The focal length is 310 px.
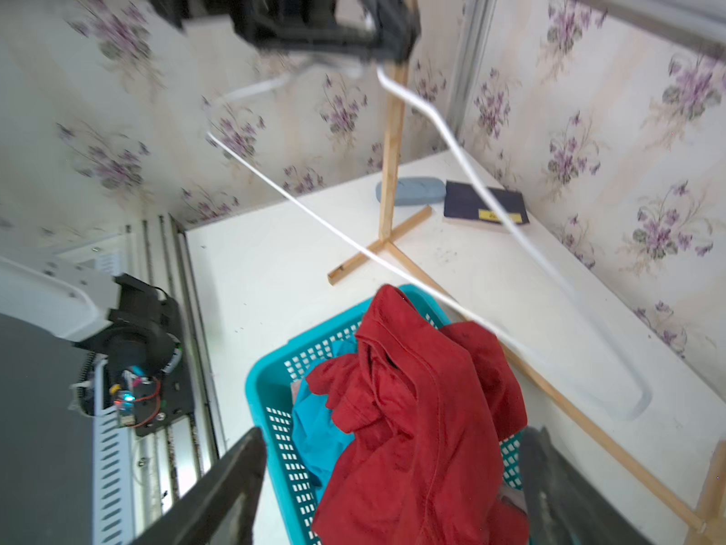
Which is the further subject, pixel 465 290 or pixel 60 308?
pixel 465 290

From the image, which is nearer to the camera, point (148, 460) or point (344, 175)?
point (148, 460)

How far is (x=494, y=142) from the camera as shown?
743 millimetres

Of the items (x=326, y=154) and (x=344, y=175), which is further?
(x=344, y=175)

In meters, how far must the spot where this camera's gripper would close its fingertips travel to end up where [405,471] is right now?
0.198

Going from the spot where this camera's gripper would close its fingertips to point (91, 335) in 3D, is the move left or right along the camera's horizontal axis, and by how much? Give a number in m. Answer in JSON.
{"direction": "left", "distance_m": 0.311}

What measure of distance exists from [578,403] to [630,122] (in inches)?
17.39

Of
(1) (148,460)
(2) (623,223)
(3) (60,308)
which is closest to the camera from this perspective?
(3) (60,308)

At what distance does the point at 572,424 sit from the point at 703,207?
37.2 centimetres

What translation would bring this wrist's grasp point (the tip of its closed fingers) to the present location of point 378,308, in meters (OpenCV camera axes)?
(0.009, -0.013, 0.241)

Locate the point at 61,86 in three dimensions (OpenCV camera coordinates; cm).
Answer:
(-44.0, -25.4, 48.9)

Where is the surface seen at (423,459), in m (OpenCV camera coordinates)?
(0.051, 0.146, 0.253)

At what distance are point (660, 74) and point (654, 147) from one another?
99 millimetres

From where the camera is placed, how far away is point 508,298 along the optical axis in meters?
0.556

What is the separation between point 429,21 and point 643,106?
17.06 inches

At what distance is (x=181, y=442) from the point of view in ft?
1.435

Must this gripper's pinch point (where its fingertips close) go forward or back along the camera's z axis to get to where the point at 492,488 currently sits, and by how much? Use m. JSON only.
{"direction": "forward", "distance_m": 0.147}

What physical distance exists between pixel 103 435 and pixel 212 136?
0.484 metres

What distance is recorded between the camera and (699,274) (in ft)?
1.493

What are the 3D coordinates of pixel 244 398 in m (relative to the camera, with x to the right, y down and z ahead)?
(-0.171, 0.172, 0.467)

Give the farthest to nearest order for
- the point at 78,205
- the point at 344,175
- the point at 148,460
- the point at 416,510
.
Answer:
the point at 344,175, the point at 78,205, the point at 148,460, the point at 416,510

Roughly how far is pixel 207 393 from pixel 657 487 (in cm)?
64.1

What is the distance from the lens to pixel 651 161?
0.465m

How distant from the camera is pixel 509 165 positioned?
28.52 inches

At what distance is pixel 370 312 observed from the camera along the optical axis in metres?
0.335

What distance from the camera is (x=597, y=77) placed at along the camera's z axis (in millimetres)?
498

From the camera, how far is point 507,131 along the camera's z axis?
0.702m
